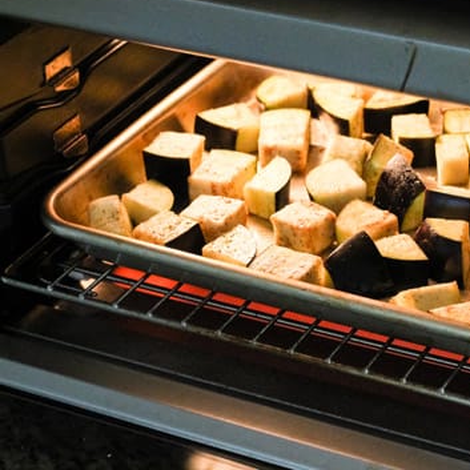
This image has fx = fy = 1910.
At what distance from the camera does the sheet pan near (298, 294) appear?
Answer: about 42.5 inches
which one closer to camera, the spot at (340, 68) or the eggplant cube with purple skin near (401, 192)?
Answer: the spot at (340, 68)
camera to the spot at (324, 132) distance pls
Answer: about 52.0 inches
Depth of the spot at (421, 129) from the viewer?
Answer: about 50.5 inches
distance from camera to the spot at (433, 83)?
Answer: about 37.1 inches
